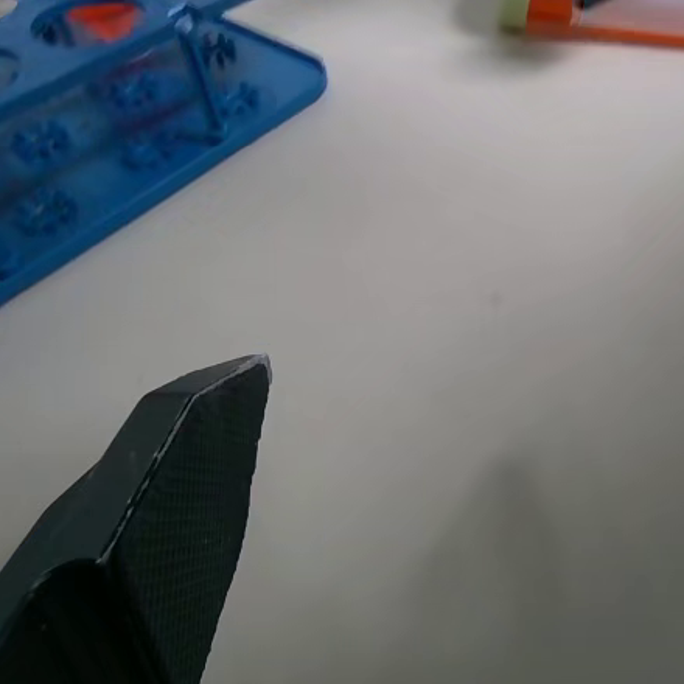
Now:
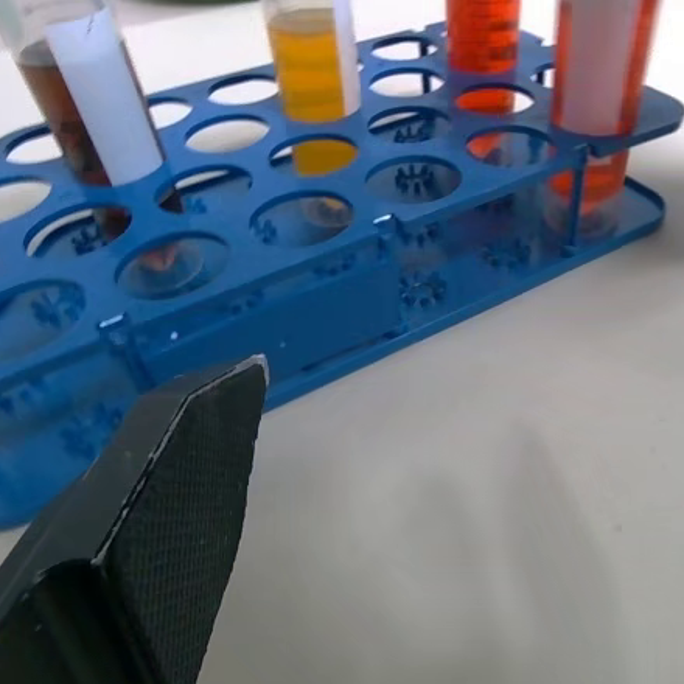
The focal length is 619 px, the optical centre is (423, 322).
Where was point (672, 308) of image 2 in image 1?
[333, 179]
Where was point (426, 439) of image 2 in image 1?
[54, 388]
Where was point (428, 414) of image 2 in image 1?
[56, 359]
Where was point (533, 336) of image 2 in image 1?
[183, 241]
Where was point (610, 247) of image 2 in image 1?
[268, 125]
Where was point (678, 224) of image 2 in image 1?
[345, 88]
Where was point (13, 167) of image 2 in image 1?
out of view
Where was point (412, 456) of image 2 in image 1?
[37, 412]
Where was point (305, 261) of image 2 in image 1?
out of view
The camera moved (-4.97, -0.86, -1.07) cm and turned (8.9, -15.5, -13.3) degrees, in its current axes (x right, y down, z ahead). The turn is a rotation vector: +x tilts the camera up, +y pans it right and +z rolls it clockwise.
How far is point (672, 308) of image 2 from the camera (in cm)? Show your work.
Match in image 1: (333, 179)
Lens distortion: small
Corrected for the turn = (333, 179) rotated by (-8.9, 15.5, 13.3) degrees = (524, 280)
Parallax in x = 524 − 672 = -148 px
Pixels from centre = 524 − 423 = 101 px
Depth = (focal length × move right − pixels from centre × move ahead) / parallax = (619 × (-4.97) − 101 × (-1.07)) / (-148) = (-3076.43 − (-108.07)) / (-148) = -2968.36 / (-148) = 20.1 cm
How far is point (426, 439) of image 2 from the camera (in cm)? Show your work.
Match in image 1: (54, 388)
Lens distortion: small
Corrected for the turn = (54, 388) rotated by (-8.9, 15.5, 13.3) degrees = (233, 413)
Parallax in x = 233 − 426 = -193 px
Pixels from centre = 233 − 423 = -190 px
Depth = (focal length × move right − pixels from centre × move ahead) / parallax = (619 × (-4.97) − (-190) × (-1.07)) / (-193) = (-3076.43 − 203.3) / (-193) = -3279.73 / (-193) = 17.0 cm
